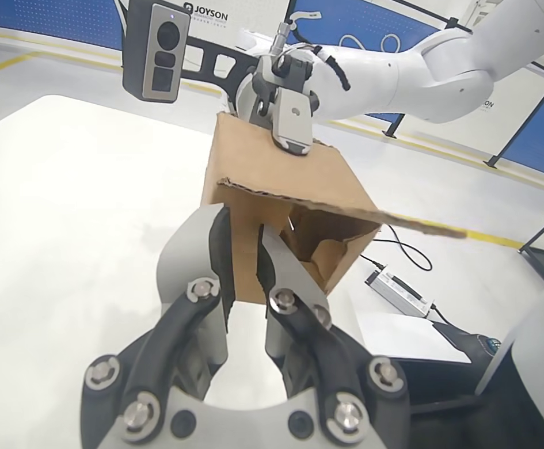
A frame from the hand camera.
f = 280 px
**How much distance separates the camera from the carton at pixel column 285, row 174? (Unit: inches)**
Approximately 5.2 in

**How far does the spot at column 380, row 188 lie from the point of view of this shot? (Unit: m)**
Approximately 2.164 m

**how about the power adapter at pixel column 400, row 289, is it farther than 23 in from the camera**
Yes

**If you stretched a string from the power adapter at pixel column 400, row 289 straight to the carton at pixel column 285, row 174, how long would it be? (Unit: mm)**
Approximately 1290 mm

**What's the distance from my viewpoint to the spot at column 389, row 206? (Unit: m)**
Approximately 1.999 m

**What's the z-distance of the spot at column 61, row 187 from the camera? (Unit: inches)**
Approximately 14.0 in

